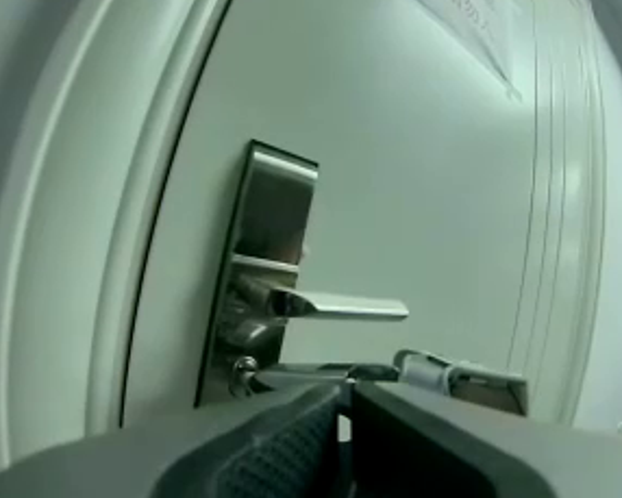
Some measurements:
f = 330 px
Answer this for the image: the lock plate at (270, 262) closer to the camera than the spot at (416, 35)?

yes

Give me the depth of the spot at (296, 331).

approximately 31.2 centimeters

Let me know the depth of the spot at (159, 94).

approximately 23.8 centimeters

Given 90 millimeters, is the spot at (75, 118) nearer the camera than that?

no

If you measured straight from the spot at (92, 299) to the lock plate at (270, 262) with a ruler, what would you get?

approximately 14.4 centimeters

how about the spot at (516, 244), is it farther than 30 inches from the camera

no

